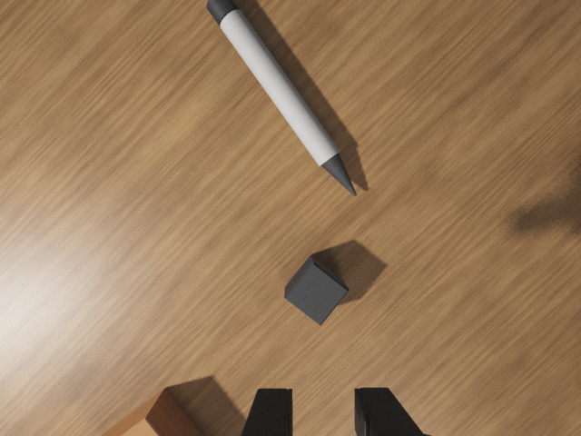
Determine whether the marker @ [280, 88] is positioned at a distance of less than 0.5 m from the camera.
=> yes
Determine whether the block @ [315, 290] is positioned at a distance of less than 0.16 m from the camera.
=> no
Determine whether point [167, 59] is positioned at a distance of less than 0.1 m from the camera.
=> no
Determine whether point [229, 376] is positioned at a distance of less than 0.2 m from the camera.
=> no
